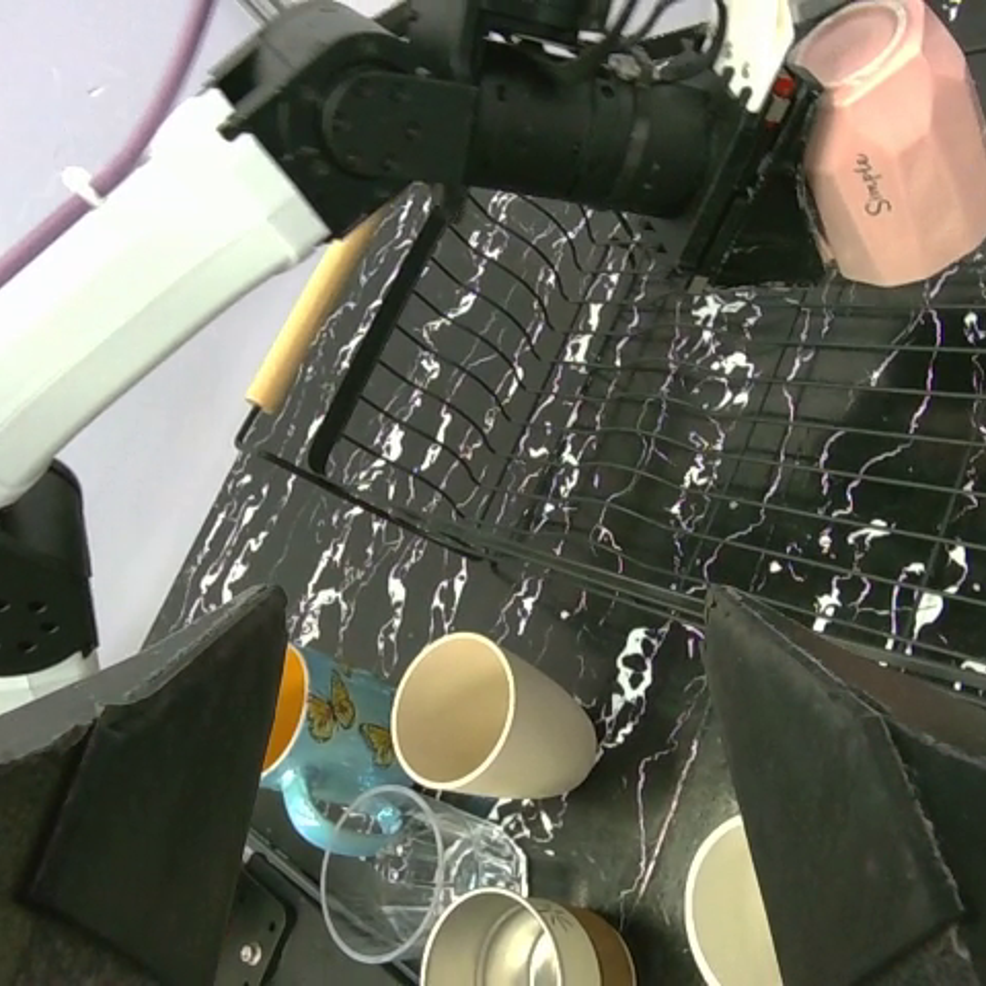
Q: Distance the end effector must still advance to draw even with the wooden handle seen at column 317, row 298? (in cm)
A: 31.6
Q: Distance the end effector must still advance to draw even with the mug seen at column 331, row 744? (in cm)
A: 11.2
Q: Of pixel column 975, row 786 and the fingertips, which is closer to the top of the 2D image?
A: the fingertips
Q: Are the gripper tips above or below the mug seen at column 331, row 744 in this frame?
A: above
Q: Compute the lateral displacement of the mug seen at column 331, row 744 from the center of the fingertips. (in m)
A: left: 0.094
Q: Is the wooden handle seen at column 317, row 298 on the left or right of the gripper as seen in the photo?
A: left
